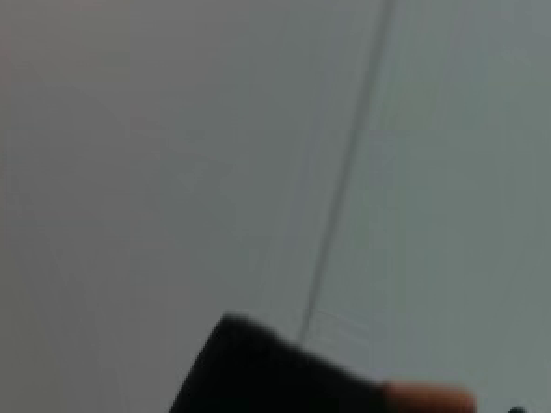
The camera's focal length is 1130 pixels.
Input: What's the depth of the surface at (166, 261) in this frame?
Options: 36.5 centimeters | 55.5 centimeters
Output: 55.5 centimeters
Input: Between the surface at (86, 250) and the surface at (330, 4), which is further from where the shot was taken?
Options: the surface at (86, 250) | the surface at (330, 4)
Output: the surface at (330, 4)
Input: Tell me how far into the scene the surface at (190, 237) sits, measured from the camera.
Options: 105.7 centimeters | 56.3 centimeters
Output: 56.3 centimeters
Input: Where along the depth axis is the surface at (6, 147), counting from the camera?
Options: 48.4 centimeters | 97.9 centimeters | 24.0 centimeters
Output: 48.4 centimeters
